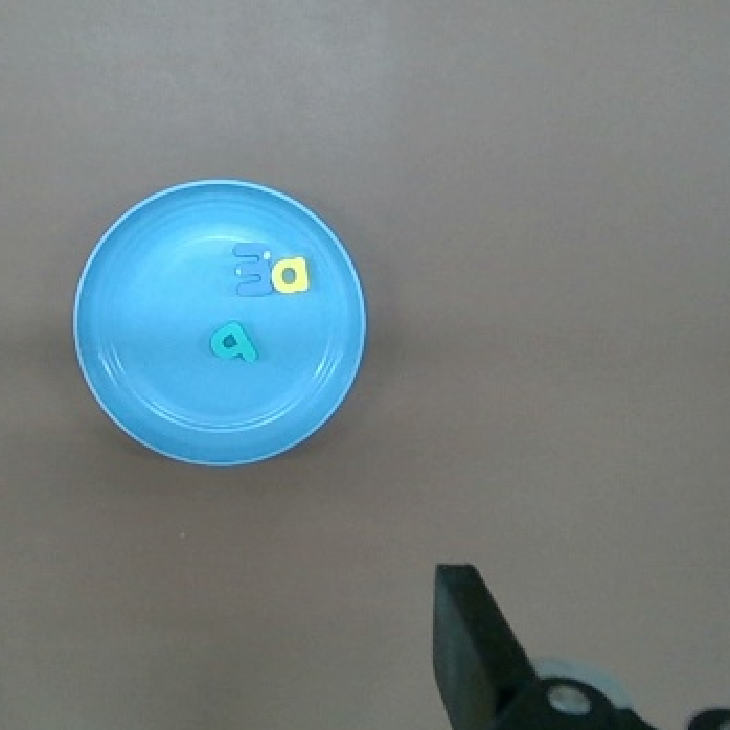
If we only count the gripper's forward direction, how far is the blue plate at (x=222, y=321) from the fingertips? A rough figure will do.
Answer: 41 cm
